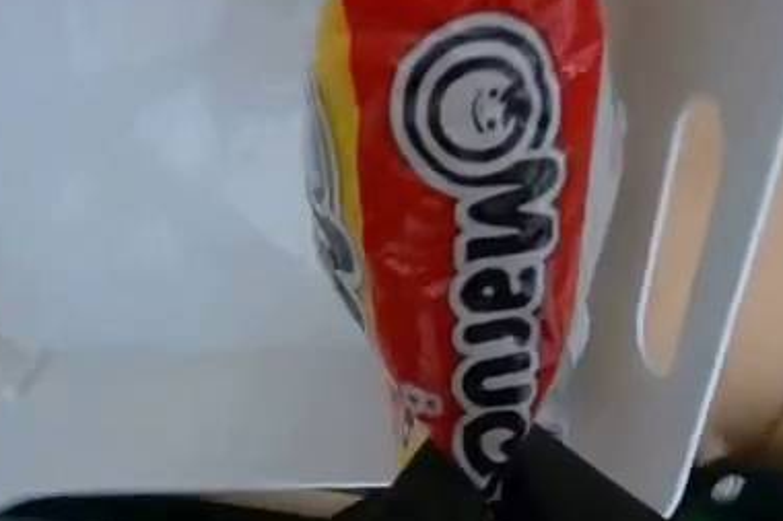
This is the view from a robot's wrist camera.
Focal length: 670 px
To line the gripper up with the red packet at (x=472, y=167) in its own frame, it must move 46 millimeters up.
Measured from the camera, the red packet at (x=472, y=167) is 65 millimeters away.
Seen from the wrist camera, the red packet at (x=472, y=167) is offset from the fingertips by 6 millimeters left.
